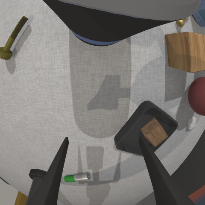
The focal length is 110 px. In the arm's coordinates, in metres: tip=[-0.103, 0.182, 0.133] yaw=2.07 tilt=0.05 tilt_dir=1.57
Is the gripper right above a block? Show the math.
Block: at (154, 132)
Spot straight below the gripper: (100, 112)
Offset right in the picture ≈ 0.087 m
Offset up in the picture ≈ -0.028 m
Picture right, in the arm's axes = (cos(yaw), sin(yaw)) = (cos(2.07), sin(2.07)) = (-0.479, 0.878)
Picture up, in the arm's axes = (-sin(yaw), cos(yaw)) = (-0.878, -0.479)
Move = offset right × picture right + offset up × picture up = 0.087 × (-0.479, 0.878) + (-0.028) × (-0.878, -0.479) = (-0.017, 0.090) m
New position = tip + move = (-0.103, 0.182) + (-0.017, 0.090) = (-0.120, 0.272) m
Distance to move = √((-0.017)² + 0.090²) = 0.092 m
Lined up (within 0.02 m)? 0.092 ≥ 0.02, so no
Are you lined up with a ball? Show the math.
Ball: at (203, 96)
Spot straight below the gripper: (100, 112)
Offset right in the picture ≈ 0.148 m
Offset up in the picture ≈ 0.047 m
Picture right, in the arm's axes = (cos(yaw), sin(yaw)) = (cos(2.07), sin(2.07)) = (-0.479, 0.878)
Picture up, in the arm's axes = (-sin(yaw), cos(yaw)) = (-0.878, -0.479)
Move = offset right × picture right + offset up × picture up = 0.148 × (-0.479, 0.878) + 0.047 × (-0.878, -0.479) = (-0.112, 0.107) m
New position = tip + move = (-0.103, 0.182) + (-0.112, 0.107) = (-0.215, 0.289) m
Distance to move = √((-0.112)² + 0.107²) = 0.155 m
Lined up (within 0.02 m)? 0.155 ≥ 0.02, so no
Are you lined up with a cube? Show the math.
Cube: at (188, 51)
Spot straight below the gripper: (100, 112)
Offset right in the picture ≈ 0.094 m
Offset up in the picture ≈ 0.098 m
Picture right, in the arm's axes = (cos(yaw), sin(yaw)) = (cos(2.07), sin(2.07)) = (-0.479, 0.878)
Picture up, in the arm's axes = (-sin(yaw), cos(yaw)) = (-0.878, -0.479)
Move = offset right × picture right + offset up × picture up = 0.094 × (-0.479, 0.878) + 0.098 × (-0.878, -0.479) = (-0.131, 0.036) m
New position = tip + move = (-0.103, 0.182) + (-0.131, 0.036) = (-0.234, 0.218) m
Distance to move = √((-0.131)² + 0.036²) = 0.136 m
Lined up (within 0.02 m)? 0.136 ≥ 0.02, so no
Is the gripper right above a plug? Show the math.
Plug: at (192, 123)
Spot straight below the gripper: (100, 112)
Offset right in the picture ≈ 0.211 m
Offset up in the picture ≈ -0.033 m
Picture right, in the arm's axes = (cos(yaw), sin(yaw)) = (cos(2.07), sin(2.07)) = (-0.479, 0.878)
Picture up, in the arm's axes = (-sin(yaw), cos(yaw)) = (-0.878, -0.479)
Move = offset right × picture right + offset up × picture up = 0.211 × (-0.479, 0.878) + (-0.033) × (-0.878, -0.479) = (-0.072, 0.201) m
New position = tip + move = (-0.103, 0.182) + (-0.072, 0.201) = (-0.175, 0.383) m
Distance to move = √((-0.072)² + 0.201²) = 0.214 m
Lined up (within 0.02 m)? 0.214 ≥ 0.02, so no
